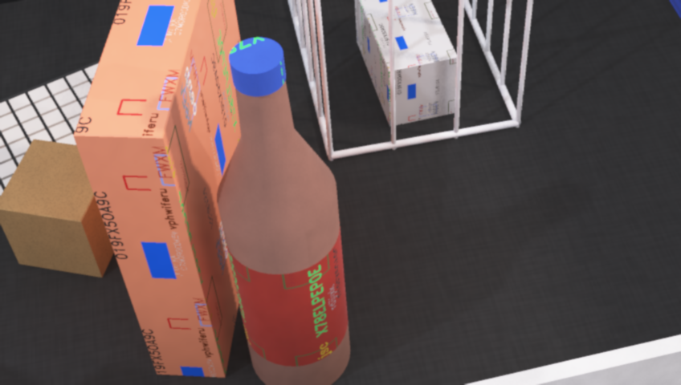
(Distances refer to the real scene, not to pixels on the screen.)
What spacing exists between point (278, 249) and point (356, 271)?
0.21 m

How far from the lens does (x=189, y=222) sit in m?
0.67

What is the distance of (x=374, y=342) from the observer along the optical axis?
0.81 m

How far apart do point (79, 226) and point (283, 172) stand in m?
0.26

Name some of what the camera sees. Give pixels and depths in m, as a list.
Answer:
- bottle [282, 231]: 0.642 m

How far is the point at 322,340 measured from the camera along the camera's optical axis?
2.429 ft

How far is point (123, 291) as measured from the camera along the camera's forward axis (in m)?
0.85

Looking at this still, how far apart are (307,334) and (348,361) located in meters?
0.09

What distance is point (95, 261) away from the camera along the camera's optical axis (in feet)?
2.78

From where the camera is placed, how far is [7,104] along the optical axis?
98.7 centimetres

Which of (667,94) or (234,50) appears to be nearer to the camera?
(234,50)

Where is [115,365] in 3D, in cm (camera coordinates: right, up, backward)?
(-17.2, -13.2, -81.0)

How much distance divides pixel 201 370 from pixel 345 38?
395 mm

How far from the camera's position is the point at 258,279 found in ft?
2.23

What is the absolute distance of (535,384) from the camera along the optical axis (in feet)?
2.11

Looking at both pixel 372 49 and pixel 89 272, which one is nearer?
pixel 89 272

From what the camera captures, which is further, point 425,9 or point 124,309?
point 425,9

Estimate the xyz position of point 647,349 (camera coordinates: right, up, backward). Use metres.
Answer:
(0.190, -0.097, -0.655)
